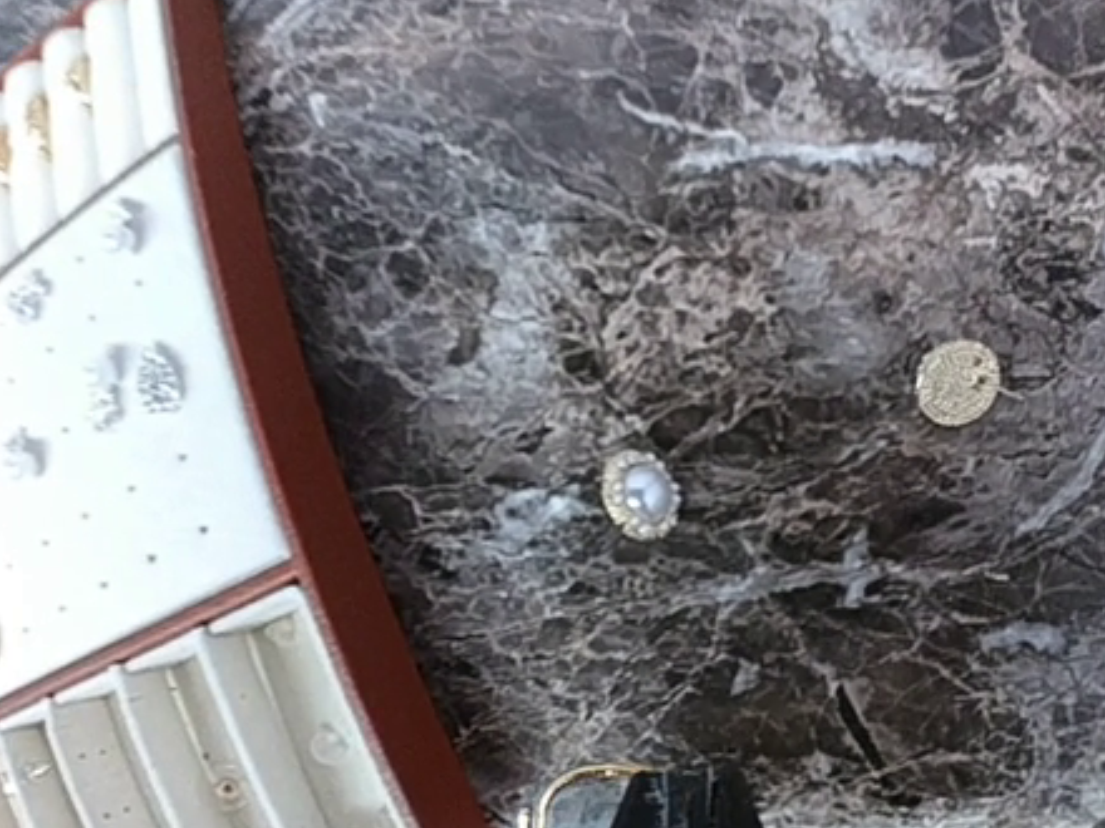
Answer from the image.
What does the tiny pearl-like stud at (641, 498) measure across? 13 mm
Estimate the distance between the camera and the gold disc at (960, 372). 137 mm
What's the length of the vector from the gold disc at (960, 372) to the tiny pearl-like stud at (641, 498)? 56 mm
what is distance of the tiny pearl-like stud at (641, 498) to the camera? 139 mm
